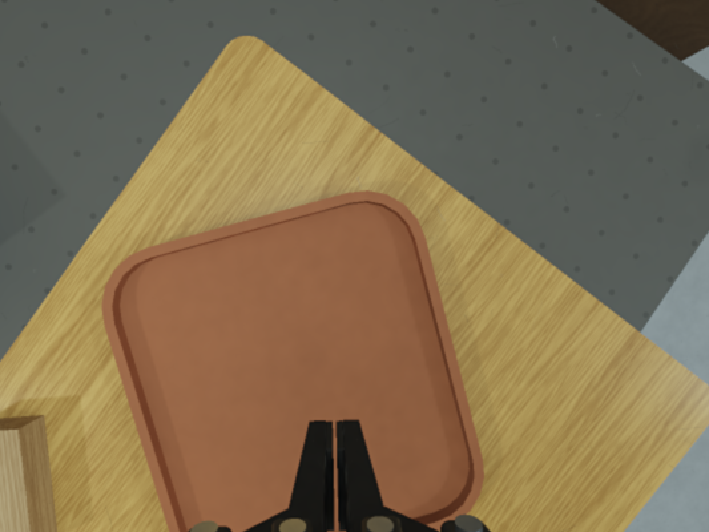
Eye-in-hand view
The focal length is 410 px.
how far the block at (7, 490) from the tray at (289, 358)
Use a full sentence.
Answer: The distance separating the block at (7, 490) and the tray at (289, 358) is roughly 19.7 cm.
distance from camera to the block at (7, 490)? Use a full sentence.
Answer: In camera coordinates, the block at (7, 490) has a depth of 24.8 cm.
Farther one, the surface at (628, 418) or the surface at (645, 519)? Use a full sentence.
Answer: Of the surface at (628, 418) and the surface at (645, 519), the one with the larger depth is the surface at (645, 519).
